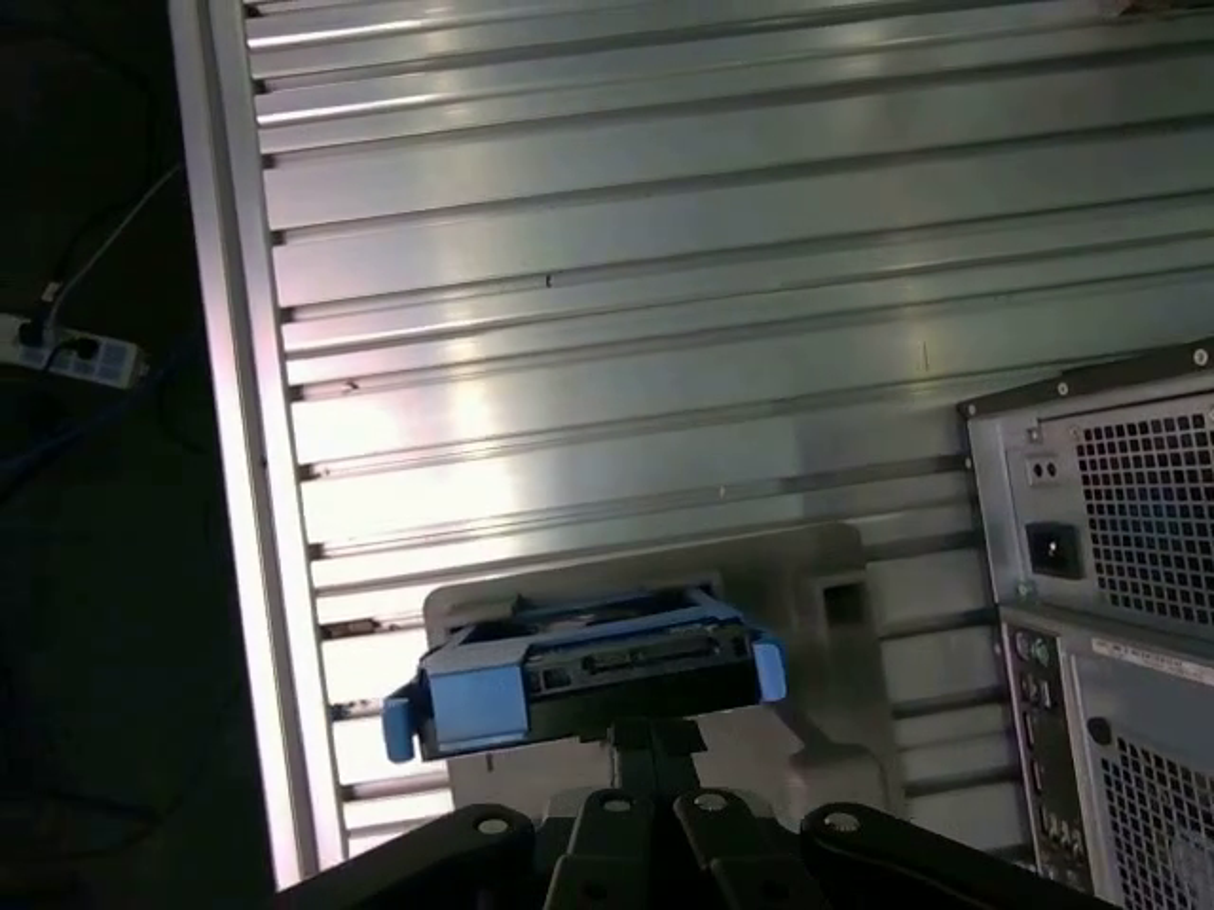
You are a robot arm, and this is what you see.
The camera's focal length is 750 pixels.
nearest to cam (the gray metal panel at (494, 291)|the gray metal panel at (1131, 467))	The gray metal panel at (1131, 467).
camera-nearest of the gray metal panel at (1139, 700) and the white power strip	The gray metal panel.
